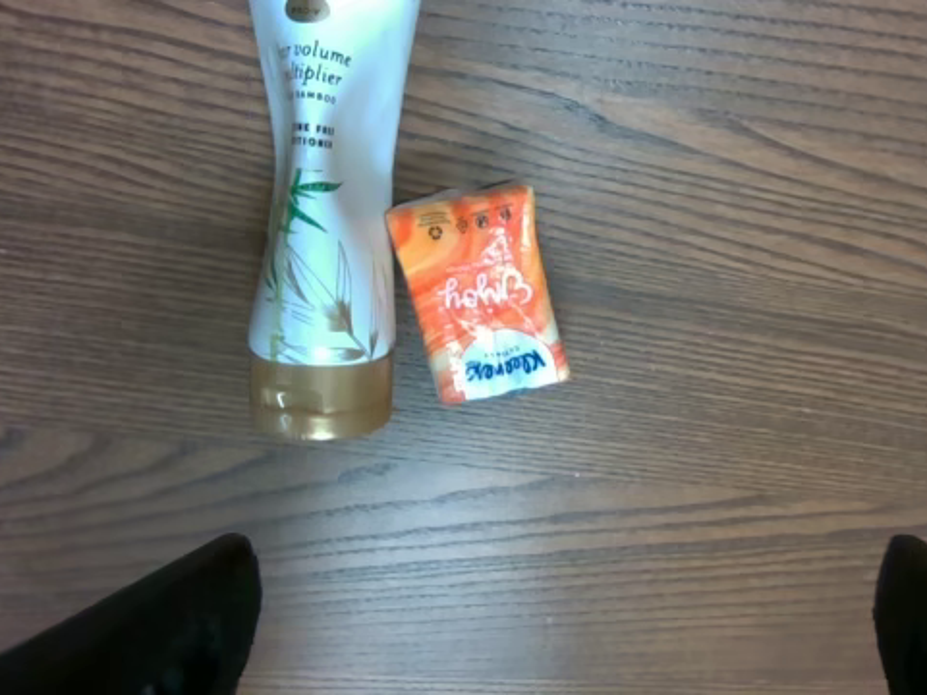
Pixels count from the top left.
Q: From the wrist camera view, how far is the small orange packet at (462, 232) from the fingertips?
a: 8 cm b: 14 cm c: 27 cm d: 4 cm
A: b
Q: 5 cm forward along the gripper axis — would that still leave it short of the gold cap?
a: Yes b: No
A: a
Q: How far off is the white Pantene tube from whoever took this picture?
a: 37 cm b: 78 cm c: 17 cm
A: c
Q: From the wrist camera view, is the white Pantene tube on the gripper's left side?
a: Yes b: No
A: a
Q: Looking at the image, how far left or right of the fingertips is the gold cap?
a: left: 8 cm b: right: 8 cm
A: a
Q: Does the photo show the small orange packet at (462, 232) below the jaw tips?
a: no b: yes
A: a
